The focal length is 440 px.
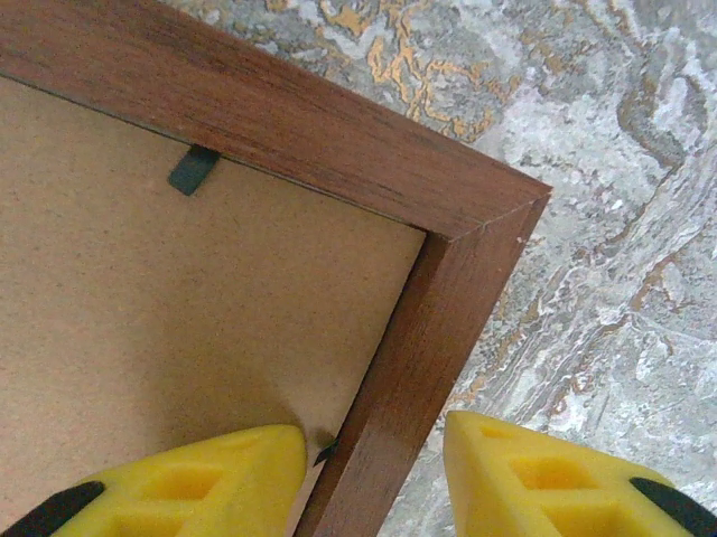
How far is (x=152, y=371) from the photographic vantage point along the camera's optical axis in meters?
0.082

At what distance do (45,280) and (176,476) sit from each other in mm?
39

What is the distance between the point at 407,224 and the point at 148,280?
4.7 cm

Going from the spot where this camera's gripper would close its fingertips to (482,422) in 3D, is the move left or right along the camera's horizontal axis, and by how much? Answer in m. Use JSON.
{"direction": "right", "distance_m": 0.022}

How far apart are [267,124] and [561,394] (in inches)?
4.08

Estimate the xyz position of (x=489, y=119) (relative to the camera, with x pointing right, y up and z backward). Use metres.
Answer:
(0.025, 0.029, -0.086)

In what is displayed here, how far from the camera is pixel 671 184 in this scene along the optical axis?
0.103 metres

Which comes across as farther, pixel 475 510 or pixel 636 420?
pixel 636 420

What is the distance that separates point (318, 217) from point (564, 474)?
0.060 metres

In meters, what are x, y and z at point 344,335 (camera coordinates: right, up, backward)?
(-0.003, -0.014, -0.090)

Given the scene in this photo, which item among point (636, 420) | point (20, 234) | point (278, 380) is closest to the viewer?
point (20, 234)

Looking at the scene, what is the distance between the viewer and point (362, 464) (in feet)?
0.309

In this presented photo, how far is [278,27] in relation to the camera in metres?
0.071

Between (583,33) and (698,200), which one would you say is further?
(698,200)

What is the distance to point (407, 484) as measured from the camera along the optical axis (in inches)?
4.53

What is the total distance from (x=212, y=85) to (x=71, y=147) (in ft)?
0.085

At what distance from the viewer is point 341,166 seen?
0.229 ft

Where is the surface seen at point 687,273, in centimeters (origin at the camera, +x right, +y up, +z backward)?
(8.7, -0.1, -11.5)

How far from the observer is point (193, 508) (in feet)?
0.191

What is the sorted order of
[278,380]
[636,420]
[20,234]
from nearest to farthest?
1. [20,234]
2. [278,380]
3. [636,420]

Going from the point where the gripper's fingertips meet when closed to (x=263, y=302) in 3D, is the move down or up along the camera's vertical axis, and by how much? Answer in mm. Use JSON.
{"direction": "up", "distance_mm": 29}

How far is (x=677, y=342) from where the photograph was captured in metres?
0.123

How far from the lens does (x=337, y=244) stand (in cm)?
8.3

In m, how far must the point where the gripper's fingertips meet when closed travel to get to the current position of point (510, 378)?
0.042

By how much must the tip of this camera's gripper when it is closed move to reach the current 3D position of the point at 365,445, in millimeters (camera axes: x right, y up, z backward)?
(0, -2, 1)

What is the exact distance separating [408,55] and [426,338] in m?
0.053
